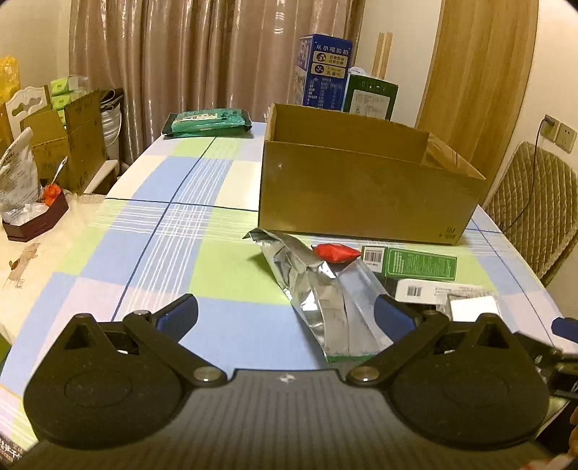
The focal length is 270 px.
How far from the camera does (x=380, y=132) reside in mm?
489

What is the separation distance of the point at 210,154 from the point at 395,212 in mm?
367

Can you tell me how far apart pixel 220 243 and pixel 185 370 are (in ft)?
0.870

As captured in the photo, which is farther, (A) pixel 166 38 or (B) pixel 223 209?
(A) pixel 166 38

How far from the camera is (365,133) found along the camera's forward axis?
49.0 centimetres

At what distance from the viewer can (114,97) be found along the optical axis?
1.074 metres

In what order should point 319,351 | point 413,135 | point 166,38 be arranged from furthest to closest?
point 166,38, point 413,135, point 319,351

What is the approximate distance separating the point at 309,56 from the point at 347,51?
8.3 cm

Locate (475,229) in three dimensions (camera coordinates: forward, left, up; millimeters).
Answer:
(470, -378, 20)

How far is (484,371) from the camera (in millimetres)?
52

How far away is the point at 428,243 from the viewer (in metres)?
0.407

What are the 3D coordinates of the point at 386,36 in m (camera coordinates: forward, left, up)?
(0.778, -0.358, 0.764)

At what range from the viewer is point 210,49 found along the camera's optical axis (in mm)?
1083

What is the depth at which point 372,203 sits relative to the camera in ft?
1.147

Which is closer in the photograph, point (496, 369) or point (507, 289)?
point (496, 369)

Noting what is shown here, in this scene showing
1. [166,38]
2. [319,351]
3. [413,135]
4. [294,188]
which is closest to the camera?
[319,351]

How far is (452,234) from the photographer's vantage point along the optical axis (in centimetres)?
39.6

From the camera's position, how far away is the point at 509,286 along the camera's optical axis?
348 millimetres

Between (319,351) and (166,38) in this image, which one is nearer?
(319,351)

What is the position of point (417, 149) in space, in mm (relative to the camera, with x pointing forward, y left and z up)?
(511, -262, 187)

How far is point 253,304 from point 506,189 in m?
1.015

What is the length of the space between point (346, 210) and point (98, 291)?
31.3 centimetres

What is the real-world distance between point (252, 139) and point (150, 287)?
1.498ft
